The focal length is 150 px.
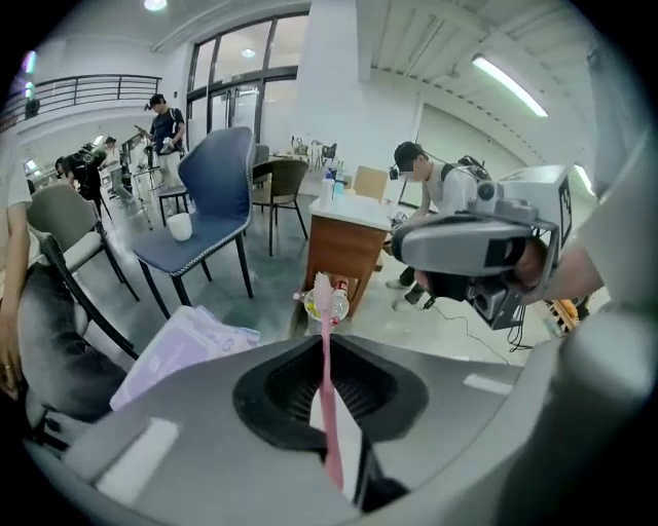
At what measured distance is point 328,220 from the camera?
0.778m

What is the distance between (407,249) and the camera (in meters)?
0.097

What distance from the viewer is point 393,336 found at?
106.6 cm

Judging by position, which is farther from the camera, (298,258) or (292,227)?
(292,227)

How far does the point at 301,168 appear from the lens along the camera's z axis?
1027 millimetres

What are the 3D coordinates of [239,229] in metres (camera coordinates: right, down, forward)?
(-0.343, -0.121, 0.567)

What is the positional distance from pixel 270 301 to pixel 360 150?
10.124 ft

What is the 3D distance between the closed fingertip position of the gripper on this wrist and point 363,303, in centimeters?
125.9

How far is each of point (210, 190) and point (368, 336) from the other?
1.313 metres

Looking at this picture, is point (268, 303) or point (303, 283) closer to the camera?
point (268, 303)

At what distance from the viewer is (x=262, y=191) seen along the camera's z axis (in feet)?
4.164

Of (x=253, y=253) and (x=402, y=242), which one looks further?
(x=253, y=253)

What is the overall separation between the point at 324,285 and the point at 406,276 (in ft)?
5.031

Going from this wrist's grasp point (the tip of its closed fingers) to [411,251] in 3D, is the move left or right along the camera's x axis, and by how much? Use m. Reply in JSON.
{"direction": "right", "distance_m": 0.050}

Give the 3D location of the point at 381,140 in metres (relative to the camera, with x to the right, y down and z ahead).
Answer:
(1.085, -2.280, 2.409)

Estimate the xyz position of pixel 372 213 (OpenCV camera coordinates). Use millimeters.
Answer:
(269, -263, 828)

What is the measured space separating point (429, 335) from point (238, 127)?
1.844 meters

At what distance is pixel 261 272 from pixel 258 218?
0.987 m

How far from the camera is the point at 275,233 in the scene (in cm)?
149.1

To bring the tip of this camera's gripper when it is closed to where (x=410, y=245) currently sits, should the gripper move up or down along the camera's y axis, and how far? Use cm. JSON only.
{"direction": "up", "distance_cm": 6.3}

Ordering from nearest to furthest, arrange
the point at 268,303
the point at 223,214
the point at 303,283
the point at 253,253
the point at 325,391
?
the point at 325,391, the point at 223,214, the point at 268,303, the point at 303,283, the point at 253,253

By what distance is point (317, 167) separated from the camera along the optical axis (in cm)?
230.8

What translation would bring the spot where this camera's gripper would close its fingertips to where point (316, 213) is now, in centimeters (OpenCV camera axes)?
(-5.2, -28.9, 64.7)

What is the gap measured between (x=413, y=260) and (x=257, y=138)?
4300mm

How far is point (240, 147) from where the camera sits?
0.493 metres

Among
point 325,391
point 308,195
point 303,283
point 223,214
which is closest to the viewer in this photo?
point 325,391

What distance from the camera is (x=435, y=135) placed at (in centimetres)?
216.3
